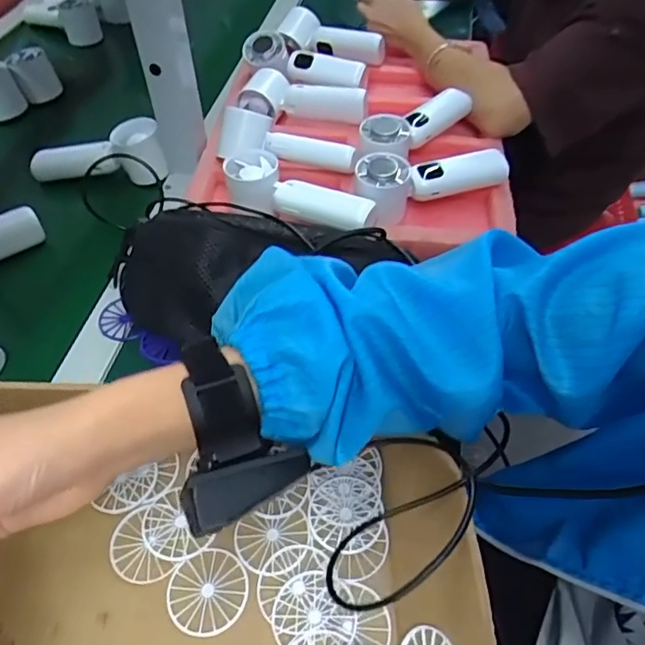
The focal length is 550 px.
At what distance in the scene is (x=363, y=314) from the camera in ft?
0.952

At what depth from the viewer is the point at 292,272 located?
313mm

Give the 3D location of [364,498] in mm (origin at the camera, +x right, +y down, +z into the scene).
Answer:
(29, 123, 380)

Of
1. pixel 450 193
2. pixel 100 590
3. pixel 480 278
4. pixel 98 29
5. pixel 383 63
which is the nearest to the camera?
pixel 480 278

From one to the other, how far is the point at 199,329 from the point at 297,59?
1.443 ft

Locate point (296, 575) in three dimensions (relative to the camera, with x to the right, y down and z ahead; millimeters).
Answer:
(-17, 163, 351)

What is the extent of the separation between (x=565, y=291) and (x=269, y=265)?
0.167 m

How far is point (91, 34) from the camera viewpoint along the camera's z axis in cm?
89.3

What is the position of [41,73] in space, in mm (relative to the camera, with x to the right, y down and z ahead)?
(-375, -332, 727)

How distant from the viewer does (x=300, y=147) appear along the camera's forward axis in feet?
1.901

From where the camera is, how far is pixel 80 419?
268 millimetres

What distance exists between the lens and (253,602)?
13.50 inches

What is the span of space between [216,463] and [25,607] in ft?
0.583

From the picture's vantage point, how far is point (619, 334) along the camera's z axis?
26.2 centimetres

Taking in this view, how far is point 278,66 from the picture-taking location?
699 mm

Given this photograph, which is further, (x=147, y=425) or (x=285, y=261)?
(x=285, y=261)

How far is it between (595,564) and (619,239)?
20.5 centimetres

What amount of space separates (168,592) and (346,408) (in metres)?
0.174

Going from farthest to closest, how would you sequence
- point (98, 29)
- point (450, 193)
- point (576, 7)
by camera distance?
point (98, 29) > point (576, 7) > point (450, 193)

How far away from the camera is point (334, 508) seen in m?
0.375

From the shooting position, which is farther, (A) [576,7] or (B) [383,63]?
(B) [383,63]

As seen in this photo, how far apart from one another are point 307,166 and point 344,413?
0.362m

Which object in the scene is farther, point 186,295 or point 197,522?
point 186,295
